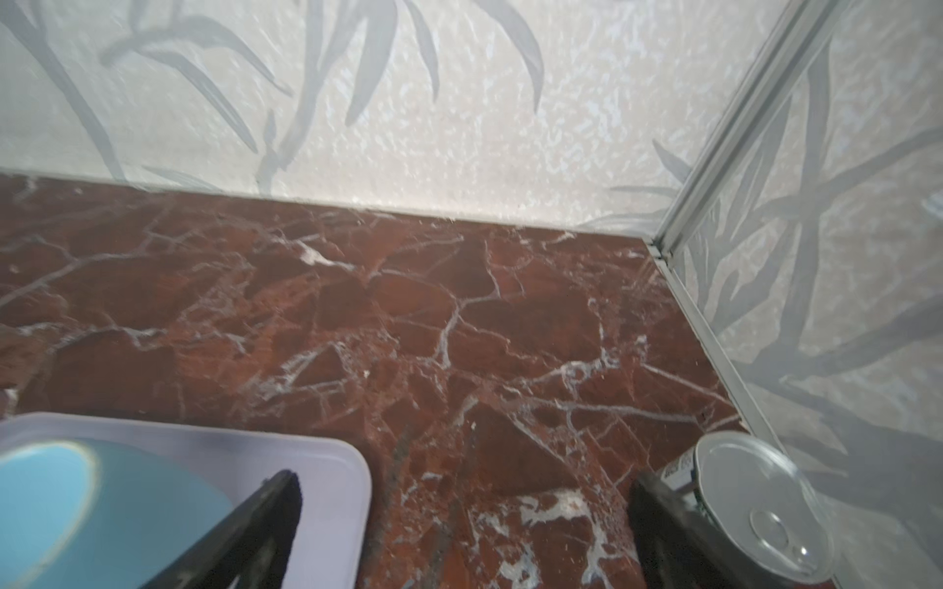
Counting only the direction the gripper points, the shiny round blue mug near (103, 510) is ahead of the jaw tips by 20 millimeters.
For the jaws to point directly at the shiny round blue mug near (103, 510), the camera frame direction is down.
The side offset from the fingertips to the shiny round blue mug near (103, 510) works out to 138 millimeters to the left.
